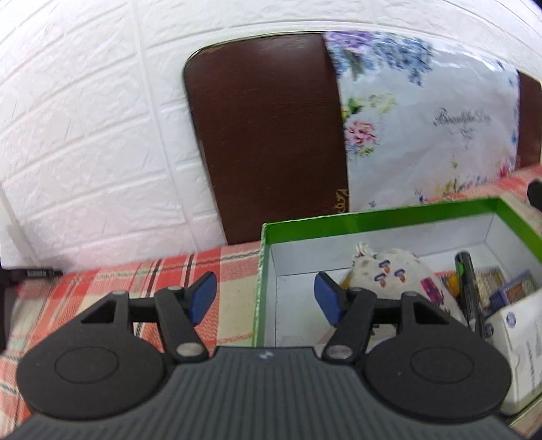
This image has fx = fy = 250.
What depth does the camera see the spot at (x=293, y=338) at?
Somewhere near 0.197 meters.
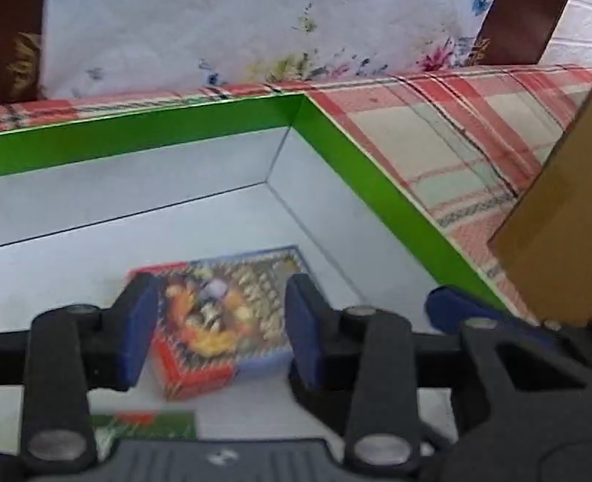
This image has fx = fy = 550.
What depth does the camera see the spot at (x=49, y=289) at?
Somewhere near 0.231 meters.
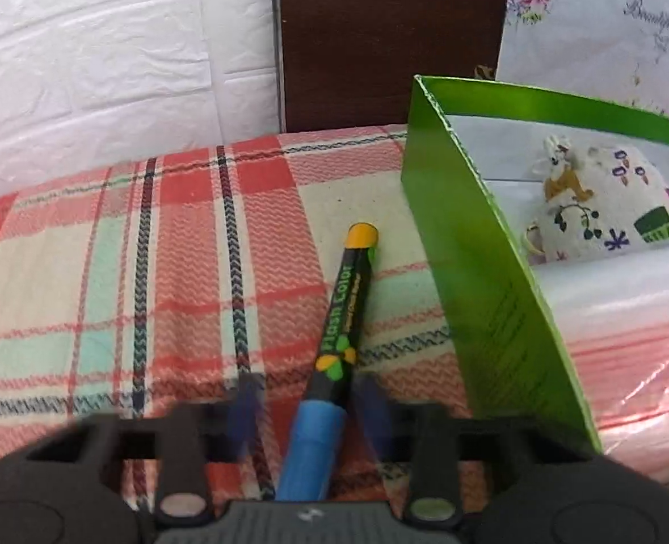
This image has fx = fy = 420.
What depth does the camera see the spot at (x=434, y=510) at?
Somewhere near 0.059 meters.
